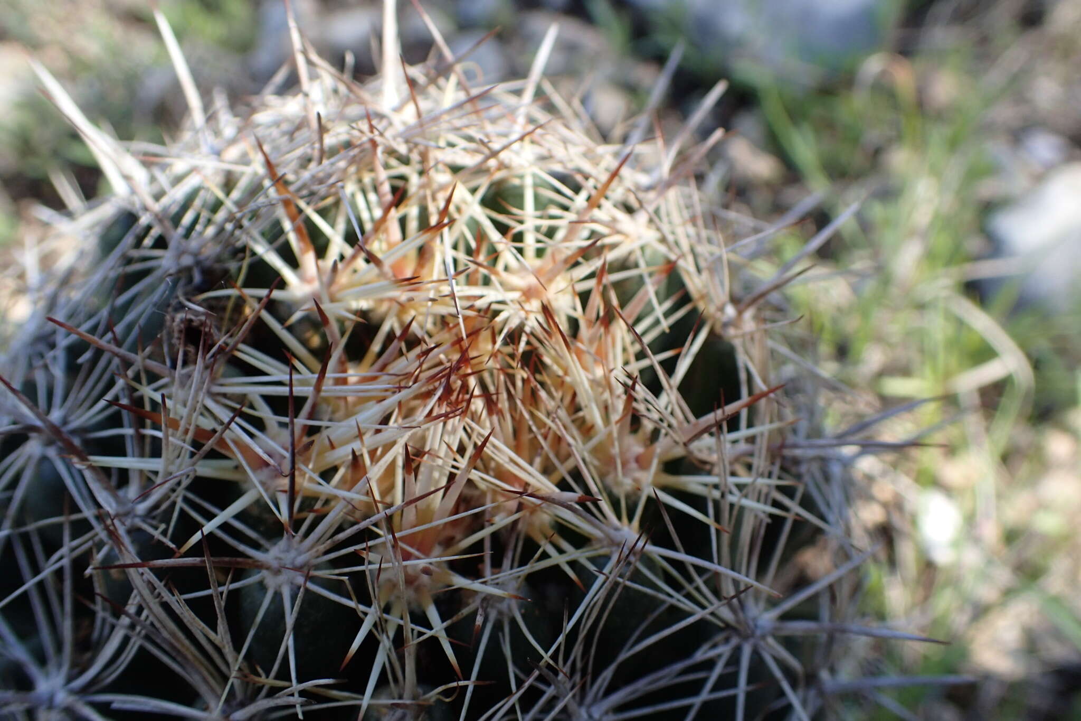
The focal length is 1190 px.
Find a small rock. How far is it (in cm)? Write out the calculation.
Pixel: (938, 526)
Opposite edges: (934, 489), (944, 564)
Apparent span = √((944 − 934)² + (564 − 489)²) = 76 px
Physical span ≈ 1.4 cm
Distance from the camera = focal length × physical span / apparent span = 1190 × 1.4 / 76 = 21.9 cm
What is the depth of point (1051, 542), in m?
0.215
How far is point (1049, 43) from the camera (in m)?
0.284
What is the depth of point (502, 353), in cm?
12.7
